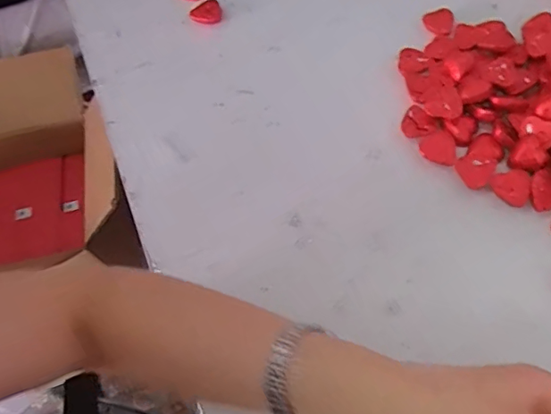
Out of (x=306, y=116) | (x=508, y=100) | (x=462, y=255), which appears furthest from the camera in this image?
(x=306, y=116)

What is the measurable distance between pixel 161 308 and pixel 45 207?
2.202ft

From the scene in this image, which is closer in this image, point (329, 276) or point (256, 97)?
point (329, 276)

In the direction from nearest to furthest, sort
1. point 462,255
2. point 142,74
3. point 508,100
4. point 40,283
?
1. point 40,283
2. point 462,255
3. point 508,100
4. point 142,74

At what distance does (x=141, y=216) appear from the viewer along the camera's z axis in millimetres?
468

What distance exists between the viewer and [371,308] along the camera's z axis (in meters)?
0.391

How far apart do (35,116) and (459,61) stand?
0.706 meters

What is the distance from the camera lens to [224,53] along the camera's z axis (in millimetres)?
542

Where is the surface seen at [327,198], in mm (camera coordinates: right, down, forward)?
(47, -7, 442)

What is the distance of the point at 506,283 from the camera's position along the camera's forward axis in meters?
0.372

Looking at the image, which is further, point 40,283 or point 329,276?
point 329,276

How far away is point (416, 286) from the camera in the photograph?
1.281 ft

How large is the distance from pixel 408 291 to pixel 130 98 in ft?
1.086

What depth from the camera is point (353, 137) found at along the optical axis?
46.7 centimetres

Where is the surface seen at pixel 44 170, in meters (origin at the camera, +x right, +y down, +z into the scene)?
(-0.394, -0.062, 0.954)

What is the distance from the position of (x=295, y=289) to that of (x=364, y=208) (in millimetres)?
90

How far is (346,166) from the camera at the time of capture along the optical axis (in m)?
0.456

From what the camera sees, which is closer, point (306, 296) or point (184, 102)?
point (306, 296)

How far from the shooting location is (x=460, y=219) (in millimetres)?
405

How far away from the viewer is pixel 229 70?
0.529 metres

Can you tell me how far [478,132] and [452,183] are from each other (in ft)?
0.192

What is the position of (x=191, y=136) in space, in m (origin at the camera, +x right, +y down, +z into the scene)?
(-0.075, -0.065, 0.496)

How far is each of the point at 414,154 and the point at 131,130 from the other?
268mm
